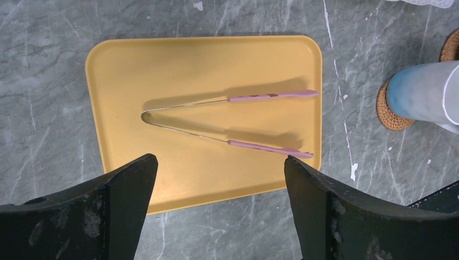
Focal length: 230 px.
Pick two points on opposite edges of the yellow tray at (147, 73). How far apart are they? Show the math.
Actual span ≈ 31.3 cm
Edge pixels: (95, 127), (321, 121)
Apparent span = √((321 − 95)² + (127 − 121)²) = 226 px
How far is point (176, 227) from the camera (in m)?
0.339
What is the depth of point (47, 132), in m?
0.274
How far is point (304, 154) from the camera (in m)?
0.343
